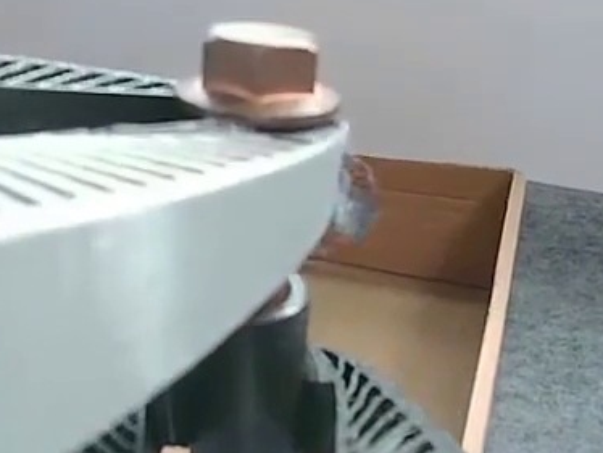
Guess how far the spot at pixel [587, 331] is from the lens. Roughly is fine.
327 millimetres
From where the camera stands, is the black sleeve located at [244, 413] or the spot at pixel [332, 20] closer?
the black sleeve located at [244, 413]
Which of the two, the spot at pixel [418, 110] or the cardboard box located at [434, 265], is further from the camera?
the spot at pixel [418, 110]
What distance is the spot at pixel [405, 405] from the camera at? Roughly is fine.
106 millimetres
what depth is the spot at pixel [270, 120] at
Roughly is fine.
98 millimetres
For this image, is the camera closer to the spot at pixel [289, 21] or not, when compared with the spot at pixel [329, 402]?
no
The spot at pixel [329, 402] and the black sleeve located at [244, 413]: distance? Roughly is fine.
13 millimetres
